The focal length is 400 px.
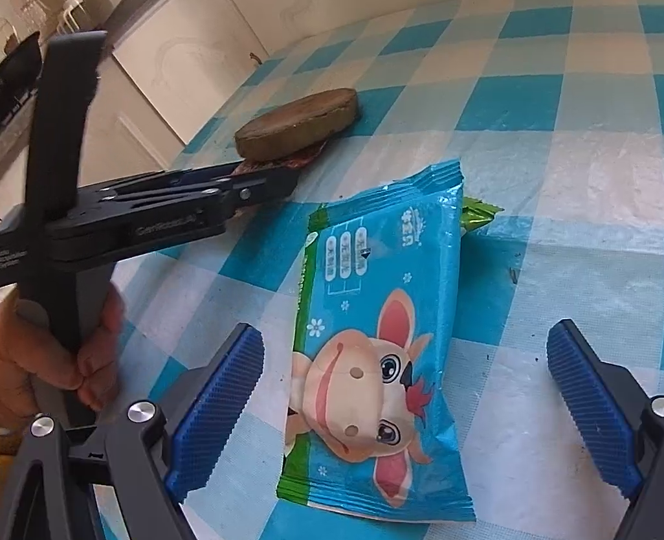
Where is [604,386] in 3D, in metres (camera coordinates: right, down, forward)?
(0.059, 0.029, 0.072)

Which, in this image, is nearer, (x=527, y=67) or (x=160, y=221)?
(x=160, y=221)

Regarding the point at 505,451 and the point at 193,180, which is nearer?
the point at 505,451

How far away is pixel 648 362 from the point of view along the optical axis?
9.3 cm

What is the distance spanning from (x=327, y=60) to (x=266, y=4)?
172mm

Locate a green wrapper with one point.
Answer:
[481,213]

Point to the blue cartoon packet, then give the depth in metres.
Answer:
(381, 355), 0.124 metres

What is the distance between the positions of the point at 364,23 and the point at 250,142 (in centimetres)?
26.0

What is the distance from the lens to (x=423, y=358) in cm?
10.7

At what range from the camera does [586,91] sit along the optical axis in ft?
0.547

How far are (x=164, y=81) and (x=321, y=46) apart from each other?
0.450 meters

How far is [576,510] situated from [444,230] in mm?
97

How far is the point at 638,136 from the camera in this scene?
135 millimetres

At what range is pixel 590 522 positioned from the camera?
3.10 inches

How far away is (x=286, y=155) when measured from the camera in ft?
0.802

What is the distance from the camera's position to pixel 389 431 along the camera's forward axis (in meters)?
0.111

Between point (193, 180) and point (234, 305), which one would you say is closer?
point (234, 305)

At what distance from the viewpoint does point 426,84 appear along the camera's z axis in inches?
9.60

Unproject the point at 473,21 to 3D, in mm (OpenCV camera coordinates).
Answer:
(112, -208, 272)
